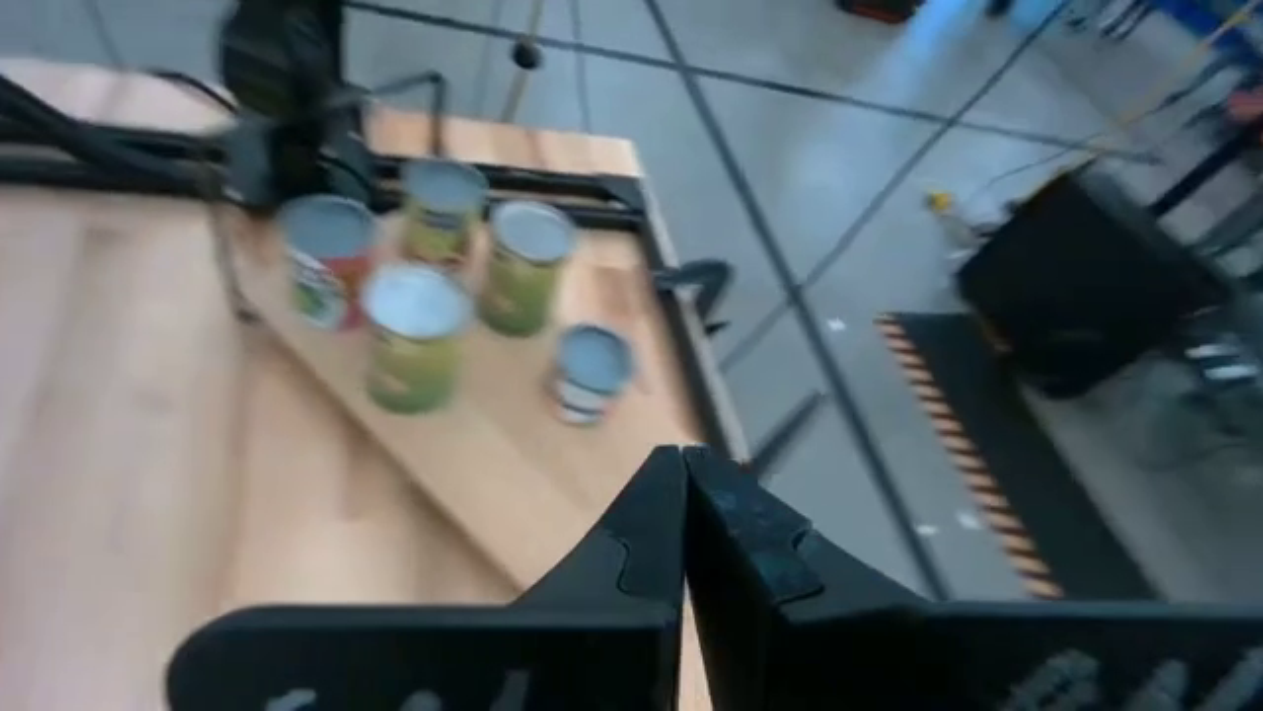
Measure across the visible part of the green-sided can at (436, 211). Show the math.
Real size: about 5.8 cm
Edges: (406, 202), (476, 223)
Apparent size = sqrt((476 - 406)^2 + (223 - 202)^2) = 73 px
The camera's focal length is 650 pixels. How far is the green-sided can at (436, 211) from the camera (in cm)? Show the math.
Distance = focal length * real size / apparent size = 650 * 5.8 / 73 = 51.6 cm
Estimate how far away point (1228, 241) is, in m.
2.145
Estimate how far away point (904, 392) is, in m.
2.103
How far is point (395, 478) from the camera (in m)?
0.506
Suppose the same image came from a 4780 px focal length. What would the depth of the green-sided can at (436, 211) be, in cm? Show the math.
Distance = focal length * real size / apparent size = 4780 * 5.8 / 73 = 379.8 cm
